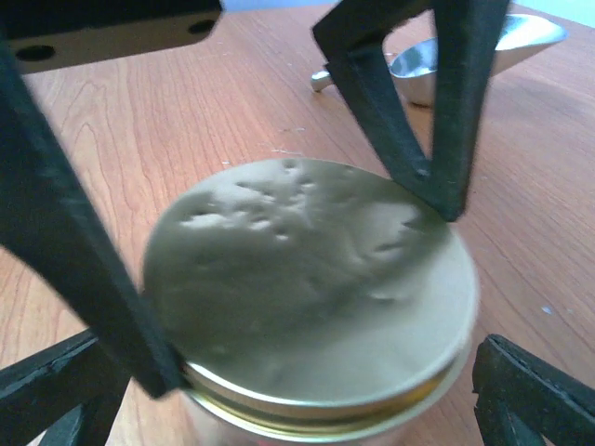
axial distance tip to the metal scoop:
8 inches
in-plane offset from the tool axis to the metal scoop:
6 inches to the right; 3 inches up
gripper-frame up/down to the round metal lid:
1 inch up
